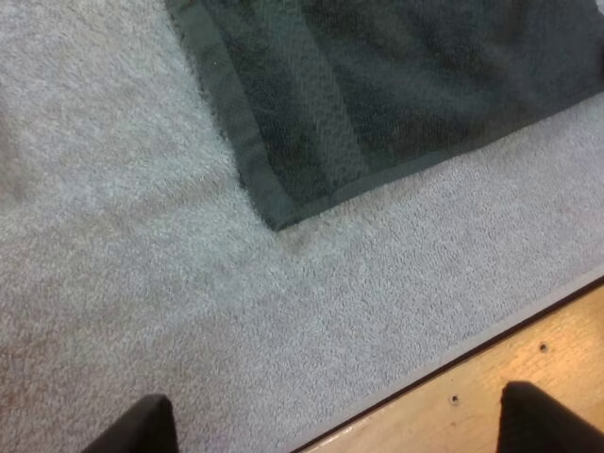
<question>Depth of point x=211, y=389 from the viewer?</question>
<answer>The distance from the camera to point x=211, y=389 is 11.5 inches.</answer>
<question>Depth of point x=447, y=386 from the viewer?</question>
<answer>The distance from the camera to point x=447, y=386 is 12.8 inches.</answer>
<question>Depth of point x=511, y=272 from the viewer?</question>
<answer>The distance from the camera to point x=511, y=272 is 13.7 inches.</answer>
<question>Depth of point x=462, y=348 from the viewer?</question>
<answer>The distance from the camera to point x=462, y=348 is 13.1 inches.</answer>
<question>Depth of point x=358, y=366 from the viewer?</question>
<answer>The distance from the camera to point x=358, y=366 is 12.4 inches.</answer>
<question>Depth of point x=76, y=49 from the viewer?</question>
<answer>The distance from the camera to point x=76, y=49 is 11.3 inches.</answer>
